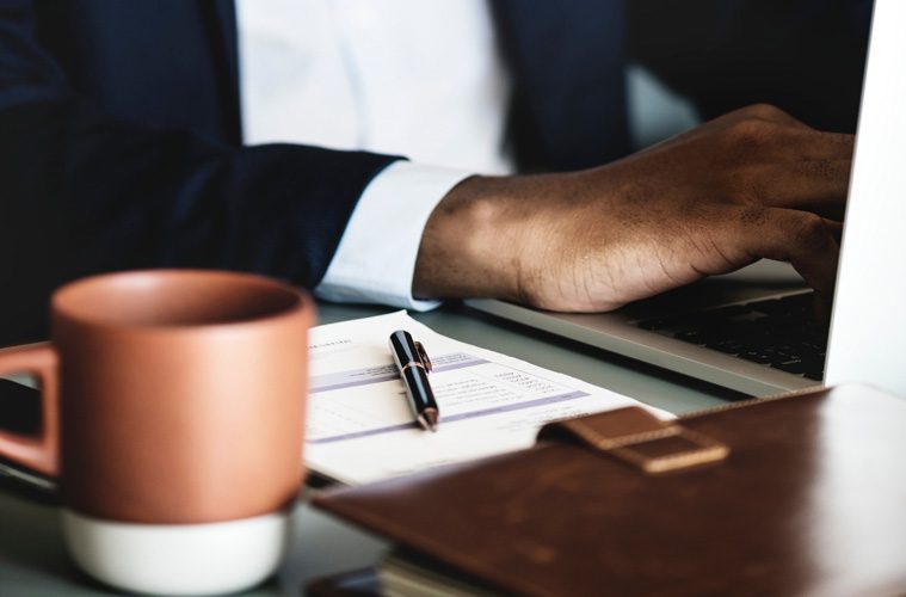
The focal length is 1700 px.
<question>Which is further into the scene, the black pen or the spot at pixel (51, 134)?</question>
<answer>The spot at pixel (51, 134)</answer>
<question>camera to the spot at pixel (356, 435) distance pls</question>
<answer>About 94.6 centimetres</answer>
<question>How far does the camera sit from the printed document?</question>
<answer>About 102.2 centimetres</answer>
<question>If you measured from the camera, would the spot at pixel (758, 493) or the laptop keyboard be closer?</question>
<answer>The spot at pixel (758, 493)</answer>
<question>From where this photo was taken, how far away is the spot at pixel (430, 506)?</question>
<answer>About 75.6 centimetres</answer>
